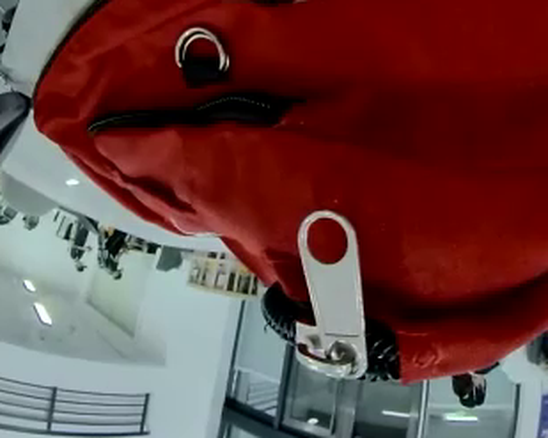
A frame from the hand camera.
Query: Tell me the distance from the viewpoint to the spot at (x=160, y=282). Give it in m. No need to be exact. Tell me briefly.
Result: Its depth is about 4.9 meters.
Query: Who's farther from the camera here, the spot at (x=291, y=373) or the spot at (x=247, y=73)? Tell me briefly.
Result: The spot at (x=291, y=373) is deeper.
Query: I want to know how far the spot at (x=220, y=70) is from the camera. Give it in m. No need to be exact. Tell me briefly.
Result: I'd say 0.1 meters.
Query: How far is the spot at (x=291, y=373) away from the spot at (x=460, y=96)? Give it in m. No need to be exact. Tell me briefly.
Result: Estimated: 3.9 meters.
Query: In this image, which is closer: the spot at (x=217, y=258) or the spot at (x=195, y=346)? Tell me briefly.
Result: The spot at (x=217, y=258) sits closer.
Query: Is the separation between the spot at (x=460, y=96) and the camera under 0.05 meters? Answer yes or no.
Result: No.
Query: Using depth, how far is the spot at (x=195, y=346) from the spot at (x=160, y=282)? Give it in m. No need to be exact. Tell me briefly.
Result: Around 1.5 meters, point to point.
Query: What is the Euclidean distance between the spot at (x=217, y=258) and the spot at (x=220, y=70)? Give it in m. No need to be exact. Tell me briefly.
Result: Estimated: 2.8 meters.
